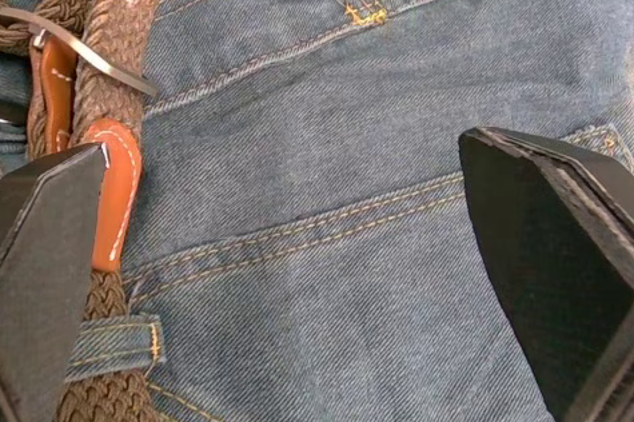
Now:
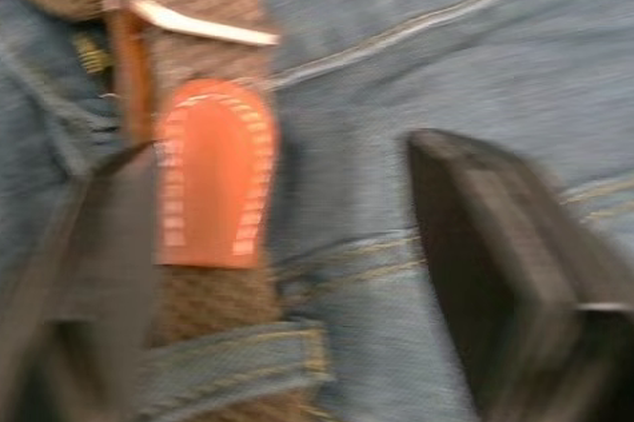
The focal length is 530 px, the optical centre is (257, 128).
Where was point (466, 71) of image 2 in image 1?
[289, 105]
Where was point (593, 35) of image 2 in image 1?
[391, 76]
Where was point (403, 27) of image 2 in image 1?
[240, 68]
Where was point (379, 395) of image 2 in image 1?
[206, 371]
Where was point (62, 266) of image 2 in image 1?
on the gripper
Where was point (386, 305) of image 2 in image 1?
[214, 298]
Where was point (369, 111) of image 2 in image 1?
[208, 139]
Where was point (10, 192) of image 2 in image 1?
out of view
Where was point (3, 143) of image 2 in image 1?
out of view
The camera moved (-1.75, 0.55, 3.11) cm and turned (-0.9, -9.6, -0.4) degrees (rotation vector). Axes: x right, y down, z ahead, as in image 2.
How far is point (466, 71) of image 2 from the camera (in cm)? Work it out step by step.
Match in image 1: (289, 105)
Lens distortion: small
With the camera's turn undone = (289, 105) rotated by (0.9, 9.6, 0.4) degrees = (380, 97)
Shift in x = 380 - 466 = -86 px
Pixels from centre = 380 - 257 = 123 px
Depth = (focal length * move right - pixels from centre * move ahead) / shift = (530 * (-1.75) - 123 * 3.11) / (-86) = (-927.5 - 382.53) / (-86) = -1310.03 / (-86) = 15.2 cm
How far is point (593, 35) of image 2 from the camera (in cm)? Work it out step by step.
Match in image 1: (391, 76)
Lens distortion: small
With the camera's turn undone = (391, 76) rotated by (0.9, 9.6, 0.4) degrees = (491, 66)
Shift in x = 491 - 593 = -102 px
Pixels from centre = 491 - 257 = 234 px
Depth = (focal length * move right - pixels from centre * move ahead) / shift = (530 * (-1.75) - 234 * 3.11) / (-102) = (-927.5 - 727.74) / (-102) = -1655.24 / (-102) = 16.2 cm
